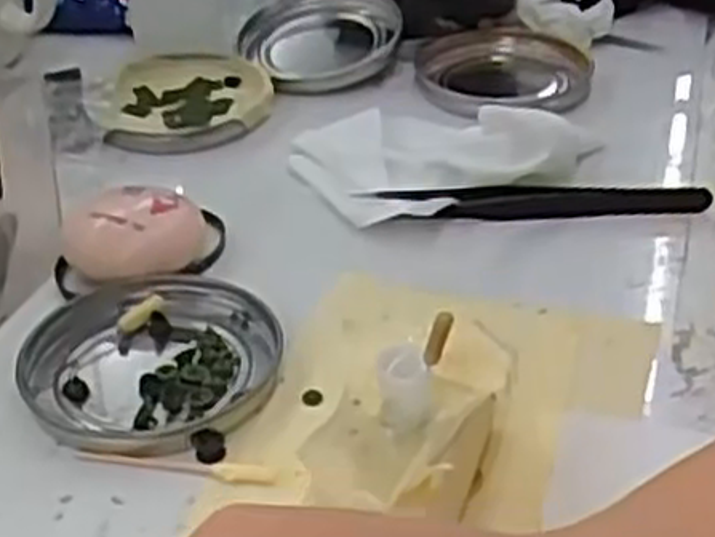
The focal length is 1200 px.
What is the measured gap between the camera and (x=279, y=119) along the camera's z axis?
0.512m

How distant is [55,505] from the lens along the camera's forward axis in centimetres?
32.7

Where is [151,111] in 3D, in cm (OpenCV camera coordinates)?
(-9.2, -7.0, 52.9)

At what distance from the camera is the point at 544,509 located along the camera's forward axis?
32.5 cm

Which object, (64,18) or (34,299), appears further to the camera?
(64,18)

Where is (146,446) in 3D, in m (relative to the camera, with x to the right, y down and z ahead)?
(-0.060, 0.050, 0.341)

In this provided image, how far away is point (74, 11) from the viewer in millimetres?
603

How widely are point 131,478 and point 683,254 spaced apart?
20.8 cm

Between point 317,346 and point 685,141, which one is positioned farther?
point 685,141

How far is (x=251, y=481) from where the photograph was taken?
33.0 cm

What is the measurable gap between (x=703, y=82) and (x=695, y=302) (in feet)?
0.581

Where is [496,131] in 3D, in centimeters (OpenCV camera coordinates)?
(5.3, -5.2, 45.2)

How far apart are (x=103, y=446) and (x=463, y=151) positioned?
187mm

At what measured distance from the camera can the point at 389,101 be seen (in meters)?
0.532

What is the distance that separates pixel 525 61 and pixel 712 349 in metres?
0.236

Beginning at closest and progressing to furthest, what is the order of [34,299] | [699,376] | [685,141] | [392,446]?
[392,446]
[699,376]
[34,299]
[685,141]

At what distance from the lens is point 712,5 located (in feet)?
1.979

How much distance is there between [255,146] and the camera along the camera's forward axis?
0.492m

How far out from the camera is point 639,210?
0.444m

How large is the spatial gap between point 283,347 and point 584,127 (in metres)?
0.187

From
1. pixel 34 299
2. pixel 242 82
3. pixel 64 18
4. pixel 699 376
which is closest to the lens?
pixel 699 376
